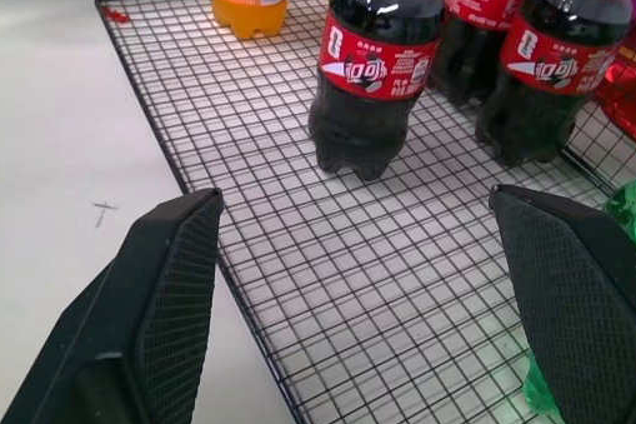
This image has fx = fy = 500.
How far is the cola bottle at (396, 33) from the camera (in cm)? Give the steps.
Physical span ≈ 5.9 cm
Edges: (327, 17), (437, 43)
Span in pixels = √((437 − 327)² + (43 − 17)²) = 113 px
Distance = focal length × physical span ÷ span in pixels = 500 × 5.9 ÷ 113 = 26.1 cm
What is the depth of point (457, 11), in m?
0.33
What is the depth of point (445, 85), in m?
0.37
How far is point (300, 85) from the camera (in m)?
0.38
